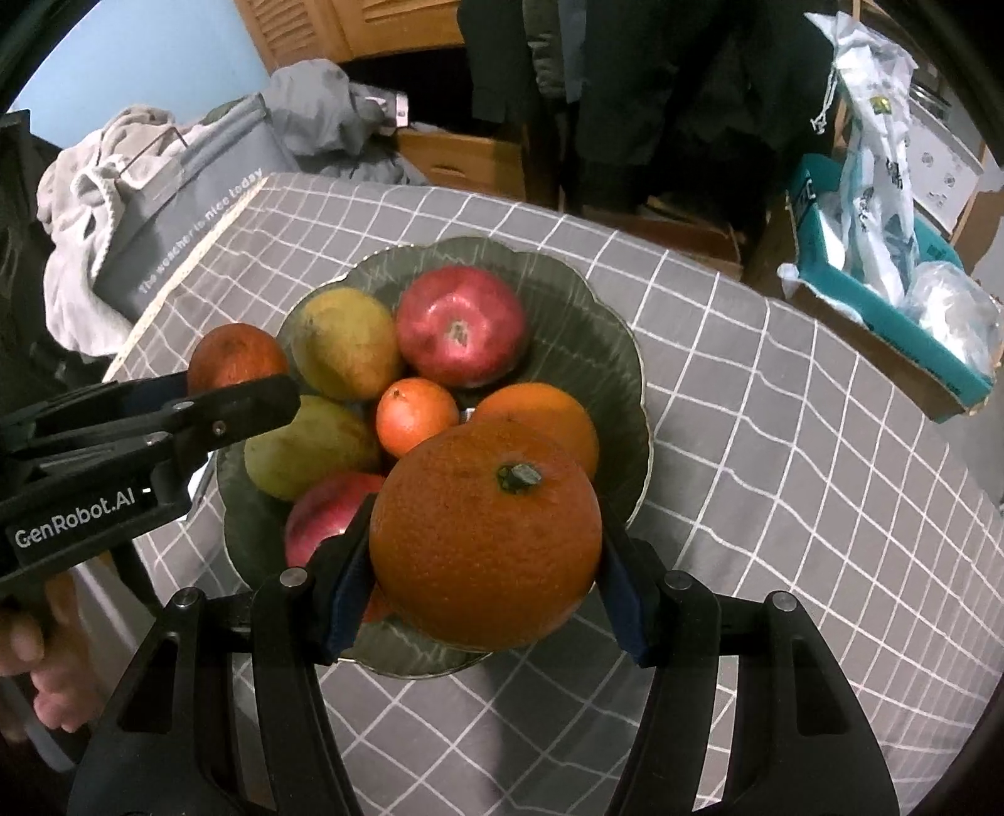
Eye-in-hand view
<question>in this photo, which way does the bowl seen at 583,349 have to slide to end up at the smaller orange seen at 416,409: right or left?
a) left b) right</question>
<answer>a) left</answer>
<question>Camera-relative depth: does the dark red apple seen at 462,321 move closer or farther to get to the bright orange seen at 486,531?
a) closer b) farther</question>
<answer>a) closer</answer>
<question>For grasp planning: is the width of the dark red apple more than 3 cm?
a) No b) Yes</question>
<answer>b) Yes</answer>
